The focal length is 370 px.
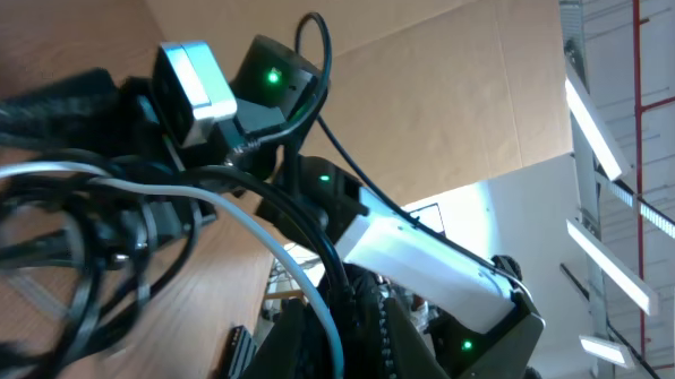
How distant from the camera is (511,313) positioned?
0.336m

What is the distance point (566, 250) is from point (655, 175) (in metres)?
1.078

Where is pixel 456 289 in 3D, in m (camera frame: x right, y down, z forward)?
(0.109, 0.091, 0.333)

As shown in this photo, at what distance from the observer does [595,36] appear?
2859mm

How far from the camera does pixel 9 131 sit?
0.642 feet

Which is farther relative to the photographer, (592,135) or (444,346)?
(592,135)

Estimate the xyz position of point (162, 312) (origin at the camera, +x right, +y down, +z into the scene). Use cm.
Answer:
(-24.7, 17.4, 52.2)

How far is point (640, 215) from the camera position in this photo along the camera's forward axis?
3.383 metres

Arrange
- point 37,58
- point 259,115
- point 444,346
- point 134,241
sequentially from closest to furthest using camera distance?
point 134,241 → point 259,115 → point 444,346 → point 37,58

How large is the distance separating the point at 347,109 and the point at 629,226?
12.673ft

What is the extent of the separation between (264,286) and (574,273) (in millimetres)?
4216

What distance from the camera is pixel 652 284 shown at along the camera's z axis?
363.5 cm

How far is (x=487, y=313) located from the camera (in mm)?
340

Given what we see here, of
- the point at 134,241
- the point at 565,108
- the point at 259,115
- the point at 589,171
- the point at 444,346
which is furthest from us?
the point at 589,171

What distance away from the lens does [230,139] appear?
0.188 m

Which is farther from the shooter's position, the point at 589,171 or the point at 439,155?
the point at 589,171

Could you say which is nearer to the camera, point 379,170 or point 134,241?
point 134,241

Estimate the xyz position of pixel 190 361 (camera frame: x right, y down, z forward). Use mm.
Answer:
(-216, 254, 544)

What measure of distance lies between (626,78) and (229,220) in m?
3.544

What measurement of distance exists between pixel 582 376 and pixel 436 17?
5557 mm

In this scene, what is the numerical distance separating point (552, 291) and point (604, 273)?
58.7cm

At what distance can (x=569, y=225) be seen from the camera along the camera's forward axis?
11.908 feet

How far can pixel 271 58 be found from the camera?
10.01 inches
